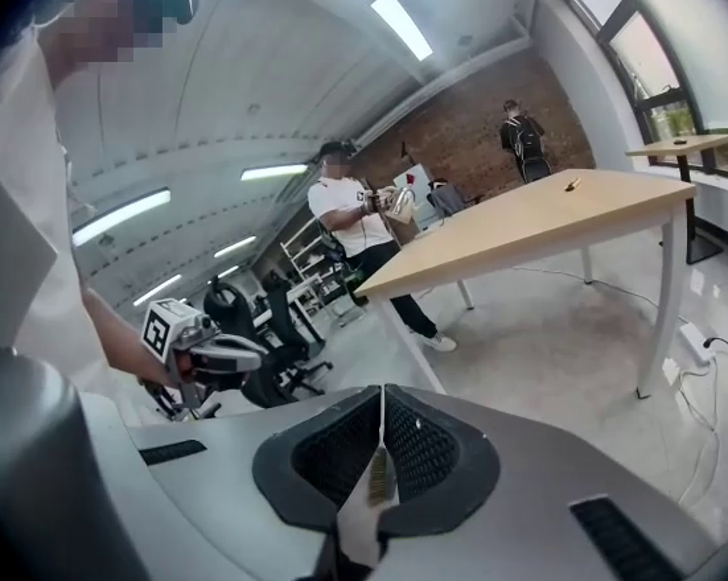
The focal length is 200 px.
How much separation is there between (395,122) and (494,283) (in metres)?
2.978

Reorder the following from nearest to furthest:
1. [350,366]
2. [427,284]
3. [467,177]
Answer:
[427,284] → [350,366] → [467,177]

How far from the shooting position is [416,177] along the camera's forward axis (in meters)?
2.585

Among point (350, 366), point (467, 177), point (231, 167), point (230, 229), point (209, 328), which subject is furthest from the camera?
point (230, 229)

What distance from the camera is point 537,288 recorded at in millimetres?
1115

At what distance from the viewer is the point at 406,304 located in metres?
1.209

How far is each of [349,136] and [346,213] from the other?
3.051m

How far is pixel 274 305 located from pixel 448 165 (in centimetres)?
314.6

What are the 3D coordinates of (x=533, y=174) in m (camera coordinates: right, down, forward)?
(1.712, -1.207, 1.474)

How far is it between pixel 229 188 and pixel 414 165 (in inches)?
112.95

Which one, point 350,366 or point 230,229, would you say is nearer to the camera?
point 350,366

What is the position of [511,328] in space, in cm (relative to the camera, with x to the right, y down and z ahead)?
(86.6, 22.4, 98.9)

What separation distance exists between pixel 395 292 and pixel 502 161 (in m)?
3.166

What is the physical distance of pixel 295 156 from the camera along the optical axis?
2.805 meters

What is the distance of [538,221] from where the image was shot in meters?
0.363

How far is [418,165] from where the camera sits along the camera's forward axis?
2502 mm

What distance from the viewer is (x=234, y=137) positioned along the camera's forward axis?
1767mm

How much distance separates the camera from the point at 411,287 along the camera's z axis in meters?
0.564

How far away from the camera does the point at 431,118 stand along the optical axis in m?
2.438

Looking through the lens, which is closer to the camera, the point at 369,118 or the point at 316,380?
the point at 316,380

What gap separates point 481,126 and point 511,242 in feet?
10.632

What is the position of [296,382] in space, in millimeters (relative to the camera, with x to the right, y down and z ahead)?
(-573, 767, 1564)
